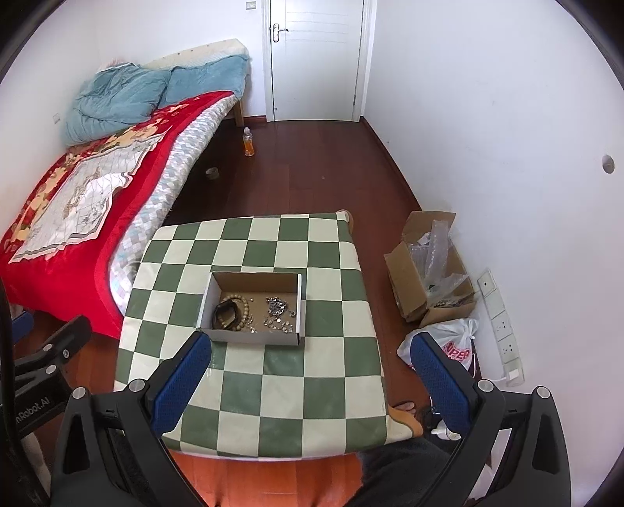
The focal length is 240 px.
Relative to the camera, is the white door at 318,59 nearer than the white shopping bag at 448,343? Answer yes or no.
no
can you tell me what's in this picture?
it's a small bedroom seen from a gripper camera, with a checkered table holding an open box of jewelry, a bed with red bedding, and a door at the back.
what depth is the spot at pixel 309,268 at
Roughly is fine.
Roughly 0.5 metres.
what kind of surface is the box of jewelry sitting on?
it's on a table with a green and white checkered cover.
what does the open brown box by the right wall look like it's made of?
it looks like it's made of cardboard.
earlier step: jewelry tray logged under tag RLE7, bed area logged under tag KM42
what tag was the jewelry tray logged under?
the jewelry tray was logged under tag RLE7.
